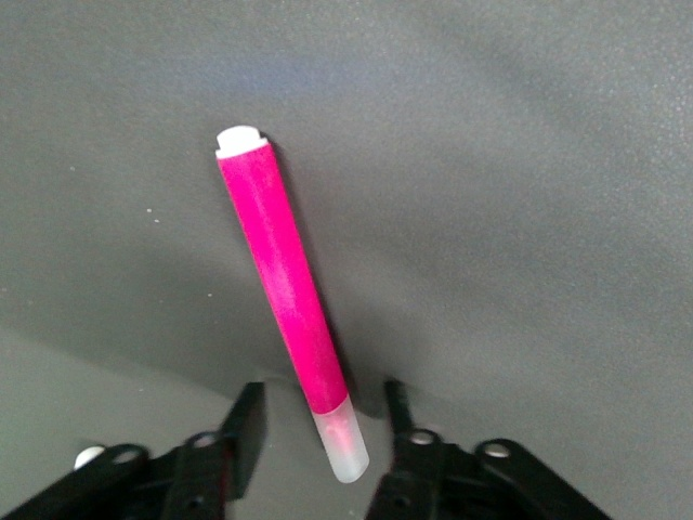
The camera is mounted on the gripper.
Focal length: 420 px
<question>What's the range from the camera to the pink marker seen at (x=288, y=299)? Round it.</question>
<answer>0.13 meters.</answer>
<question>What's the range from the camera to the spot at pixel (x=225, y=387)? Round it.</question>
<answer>0.17 meters.</answer>
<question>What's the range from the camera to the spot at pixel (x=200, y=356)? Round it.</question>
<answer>0.16 meters.</answer>
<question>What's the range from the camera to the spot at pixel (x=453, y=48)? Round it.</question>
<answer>0.11 meters.</answer>
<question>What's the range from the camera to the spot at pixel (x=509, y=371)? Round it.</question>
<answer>0.14 meters.</answer>
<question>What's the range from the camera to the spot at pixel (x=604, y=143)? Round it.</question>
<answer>0.11 meters.</answer>
